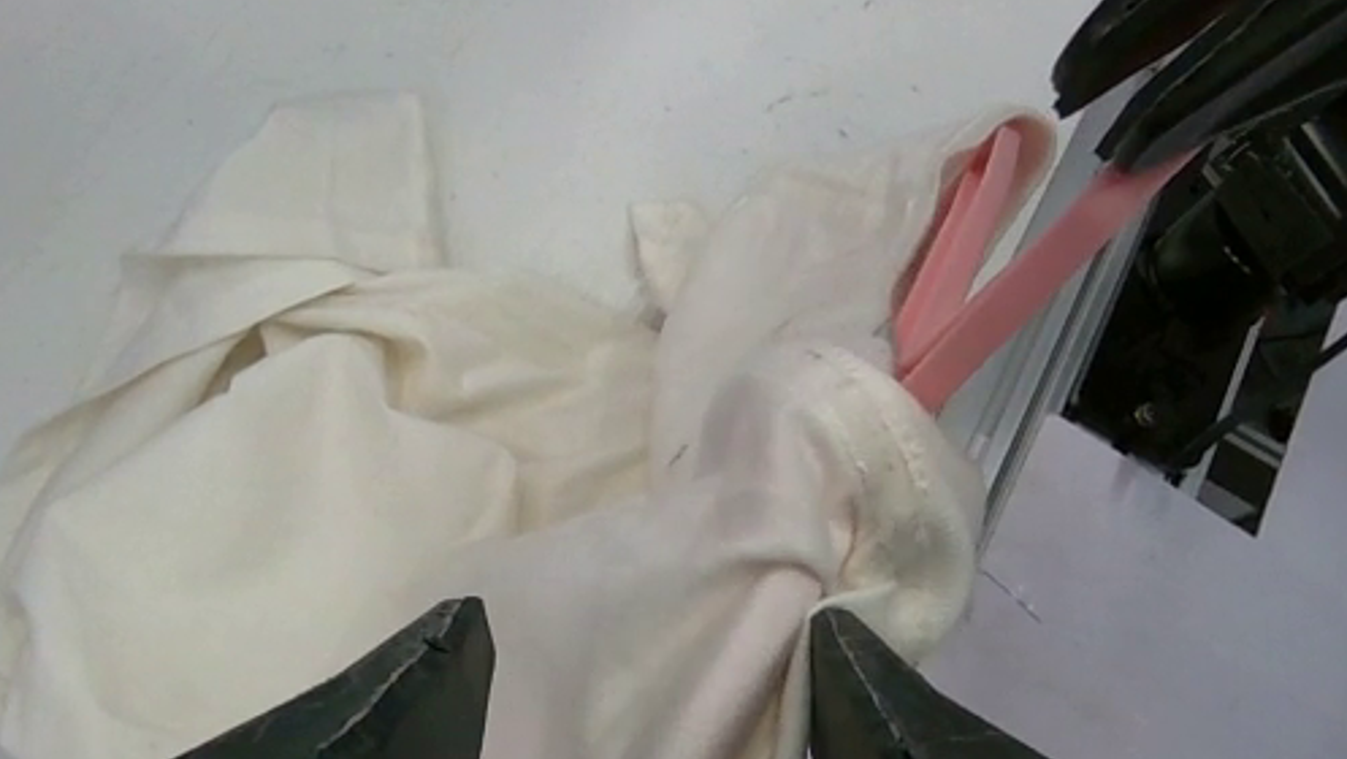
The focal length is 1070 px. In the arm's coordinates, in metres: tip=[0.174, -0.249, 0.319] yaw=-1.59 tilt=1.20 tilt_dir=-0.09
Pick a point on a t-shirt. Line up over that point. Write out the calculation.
T-shirt: at (378, 475)
Where the gripper would land: (641, 631)
Error right in the image ≈ -0.077 m
Error up in the image ≈ 0.121 m
Image right, in the arm's axes = (cos(yaw), sin(yaw)) = (cos(-1.59), sin(-1.59)) = (-0.019, -1.000)
Image up, in the arm's axes = (-sin(yaw), cos(yaw)) = (1.000, -0.019)
Move = error right × image right + error up × image up = -0.077 × (-0.019, -1.000) + 0.121 × (1.000, -0.019) = (0.122, 0.075) m
New position = tip + move = (0.174, -0.249) + (0.122, 0.075) = (0.296, -0.174) m
Length of the move = √(0.122² + 0.075²) = 0.143 m
Lined up before moving (within 0.02 m)? 0.143 ≥ 0.02, so no
